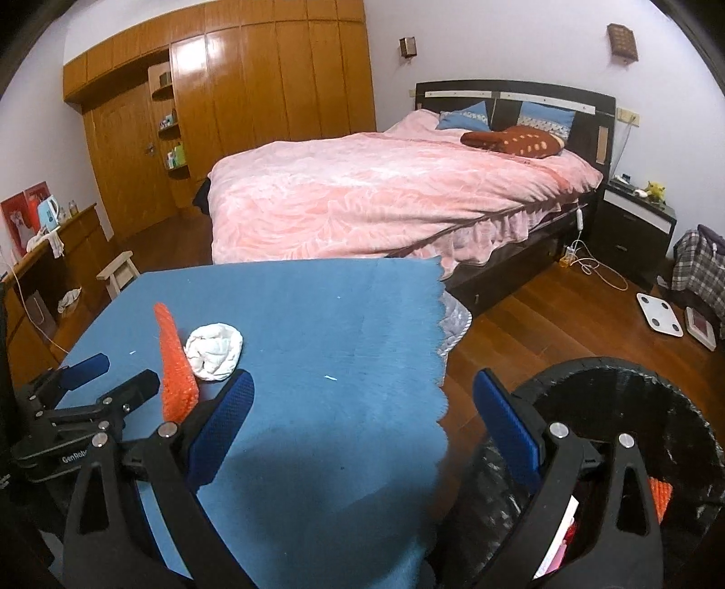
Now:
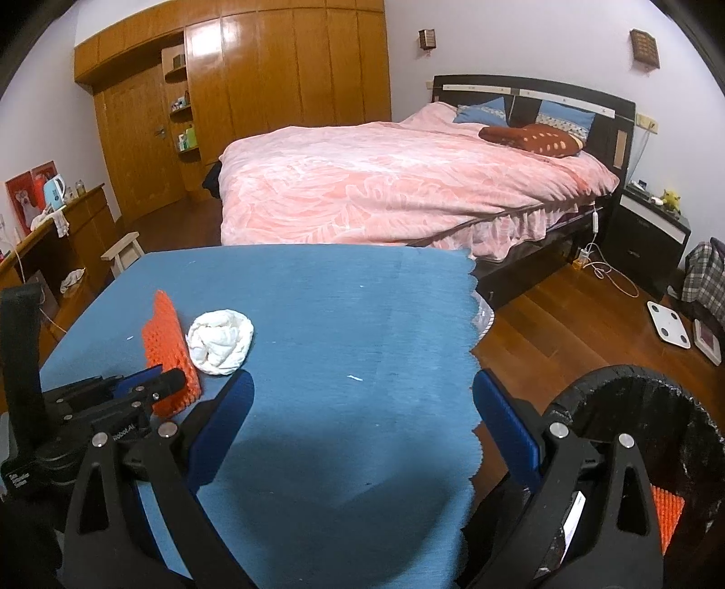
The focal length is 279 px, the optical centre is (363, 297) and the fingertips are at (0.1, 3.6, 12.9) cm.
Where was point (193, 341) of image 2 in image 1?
[191, 352]
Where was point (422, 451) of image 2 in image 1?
[391, 440]
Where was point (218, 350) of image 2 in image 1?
[212, 359]
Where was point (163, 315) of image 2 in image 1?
[164, 328]
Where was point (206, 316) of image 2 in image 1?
[201, 330]
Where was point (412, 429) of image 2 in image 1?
[380, 420]
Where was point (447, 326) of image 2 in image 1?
[415, 329]
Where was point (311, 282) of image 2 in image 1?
[294, 295]
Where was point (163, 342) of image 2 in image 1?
[164, 354]
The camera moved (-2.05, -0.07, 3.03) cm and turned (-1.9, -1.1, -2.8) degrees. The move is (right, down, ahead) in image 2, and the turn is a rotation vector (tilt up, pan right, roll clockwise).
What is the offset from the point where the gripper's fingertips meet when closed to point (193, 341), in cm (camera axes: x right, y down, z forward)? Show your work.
Match in image 1: (191, 352)
Lens distortion: too large to triangulate
Depth ≈ 18.8 cm
Right of the camera ≈ -13.4 cm
Down from the camera ≈ 3.4 cm
From the fingertips = (right, down, depth) - fingertips = (-13.4, 3.4, 18.8) - (0.1, 3.6, 12.9) = (-13.5, -0.2, 5.9) cm
Between the fingers? no
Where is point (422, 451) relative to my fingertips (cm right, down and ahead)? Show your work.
Match in image 1: (391, 440)
Lens distortion: too large to triangulate
Depth ≈ 16.0 cm
Right of the camera ≈ 3.9 cm
Down from the camera ≈ 10.1 cm
From the fingertips = (right, down, depth) - fingertips = (3.9, 10.1, 16.0) - (0.1, 3.6, 12.9) = (3.8, 6.5, 3.1) cm
Between the fingers? no
